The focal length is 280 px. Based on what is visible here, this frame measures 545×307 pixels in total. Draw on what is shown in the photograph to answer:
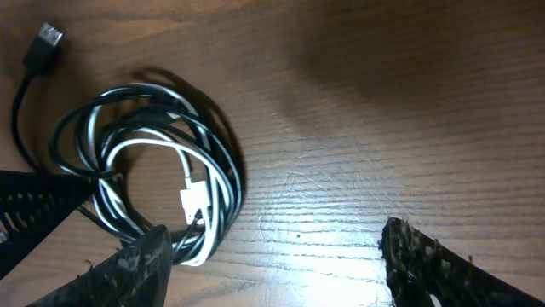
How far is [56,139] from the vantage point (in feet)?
0.716

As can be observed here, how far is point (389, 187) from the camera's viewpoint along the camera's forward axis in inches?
6.18

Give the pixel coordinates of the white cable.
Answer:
[194,203]

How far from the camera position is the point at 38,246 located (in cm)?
25.3

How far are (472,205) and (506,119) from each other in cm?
4.6

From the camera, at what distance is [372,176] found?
15.9 centimetres

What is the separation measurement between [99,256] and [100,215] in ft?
0.167

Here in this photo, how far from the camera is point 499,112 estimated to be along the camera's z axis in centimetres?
13.6

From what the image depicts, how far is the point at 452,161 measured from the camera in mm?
146

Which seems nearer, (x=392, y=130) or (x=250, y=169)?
(x=392, y=130)

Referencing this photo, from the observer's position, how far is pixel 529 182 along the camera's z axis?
137 millimetres

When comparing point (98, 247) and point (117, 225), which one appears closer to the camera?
point (117, 225)

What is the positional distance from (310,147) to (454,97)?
7.9cm

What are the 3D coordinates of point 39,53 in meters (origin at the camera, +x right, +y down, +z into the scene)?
(-0.179, -0.077, 0.213)

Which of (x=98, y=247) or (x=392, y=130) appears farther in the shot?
(x=98, y=247)

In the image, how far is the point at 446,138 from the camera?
145 millimetres

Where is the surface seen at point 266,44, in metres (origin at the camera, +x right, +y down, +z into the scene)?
(-0.002, -0.064, 0.163)

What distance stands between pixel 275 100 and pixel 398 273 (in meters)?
0.113
